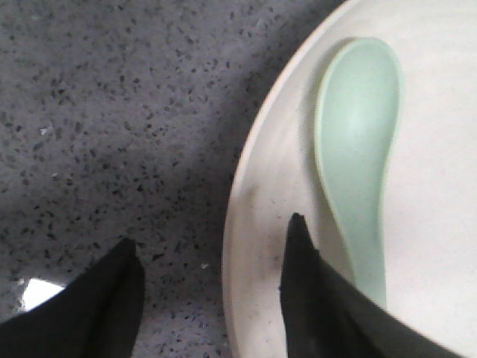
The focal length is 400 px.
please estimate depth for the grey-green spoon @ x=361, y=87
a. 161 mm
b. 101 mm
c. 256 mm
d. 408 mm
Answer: a
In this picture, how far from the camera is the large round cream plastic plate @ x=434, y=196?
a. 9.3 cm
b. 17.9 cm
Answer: b
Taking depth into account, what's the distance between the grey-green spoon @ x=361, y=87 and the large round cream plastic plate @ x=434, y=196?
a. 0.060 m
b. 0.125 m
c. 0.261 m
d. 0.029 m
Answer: a
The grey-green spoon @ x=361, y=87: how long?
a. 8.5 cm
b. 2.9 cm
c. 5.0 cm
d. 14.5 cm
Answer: a
